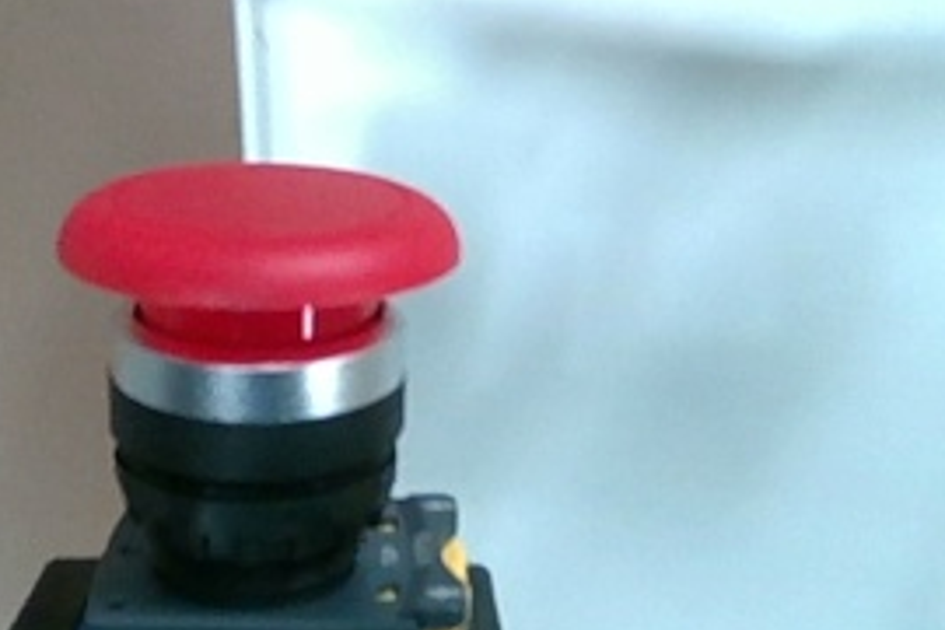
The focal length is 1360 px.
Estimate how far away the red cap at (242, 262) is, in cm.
13.4
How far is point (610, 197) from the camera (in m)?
0.255
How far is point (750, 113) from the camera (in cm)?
24.6
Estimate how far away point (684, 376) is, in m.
0.265
